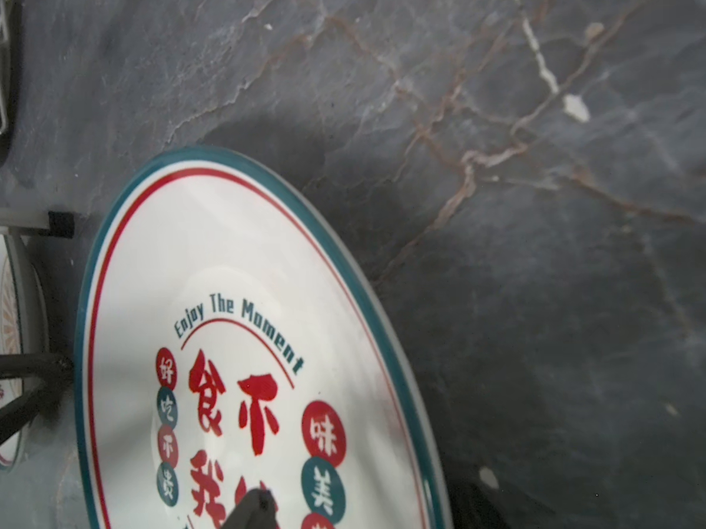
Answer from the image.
From the camera, how far is the plate located at (238,358)? Answer in m.
About 0.14 meters

Work out how far the point at (526,521) is from the plate located at (238,358). Answer in m.
About 0.10 meters

In the actual world, the point at (56,512) is how far from the point at (209,372)? Answer in m.
About 0.27 meters

What is the distance between the camera and the point at (204,371)? Answer in m.
About 0.15 meters

is the point at (460,404) nearer to camera compared to the point at (209,372)
Yes

depth of the point at (526,521)
Answer in m.
About 0.08 meters

what is distance of the point at (56,512) to the camera
Answer in m.
About 0.30 meters

